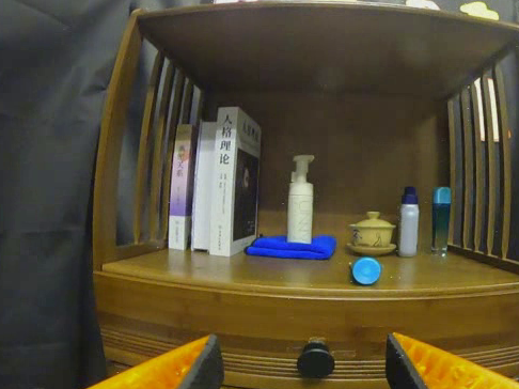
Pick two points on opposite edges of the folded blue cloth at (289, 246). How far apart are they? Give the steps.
Actual size ≈ 13.9 cm
Opposite edges: (248, 246), (335, 246)
Size in pixels = 335 - 248 = 87 px
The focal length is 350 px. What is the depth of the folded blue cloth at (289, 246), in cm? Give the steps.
Distance from the camera = focal length · actual size / size in pixels = 350 · 13.9 / 87 = 55.9 cm
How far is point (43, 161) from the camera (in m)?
0.783
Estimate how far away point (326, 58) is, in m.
0.523
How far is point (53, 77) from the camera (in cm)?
81.2
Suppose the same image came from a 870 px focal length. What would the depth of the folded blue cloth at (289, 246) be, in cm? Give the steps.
Distance from the camera = focal length · actual size / size in pixels = 870 · 13.9 / 87 = 139.0 cm
